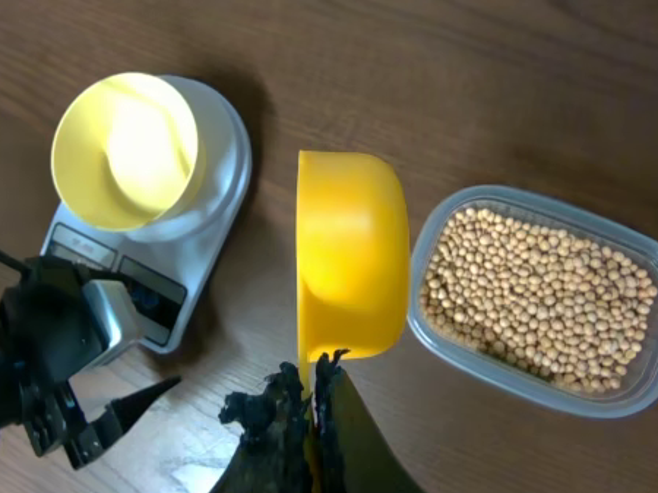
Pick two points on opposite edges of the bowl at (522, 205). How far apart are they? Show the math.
True size ≈ 12.2 cm
Edges: (511, 391), (583, 210)
Size in pixels = √((583 − 511)² + (391 − 210)²) = 195 px
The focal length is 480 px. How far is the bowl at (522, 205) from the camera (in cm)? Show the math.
Depth = focal length × true size / size in pixels = 480 × 12.2 / 195 = 30.0 cm
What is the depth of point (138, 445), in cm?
40.6
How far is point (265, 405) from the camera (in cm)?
8.1
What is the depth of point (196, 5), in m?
0.45
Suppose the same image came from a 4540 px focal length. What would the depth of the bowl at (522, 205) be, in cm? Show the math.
Depth = focal length × true size / size in pixels = 4540 × 12.2 / 195 = 284.0 cm
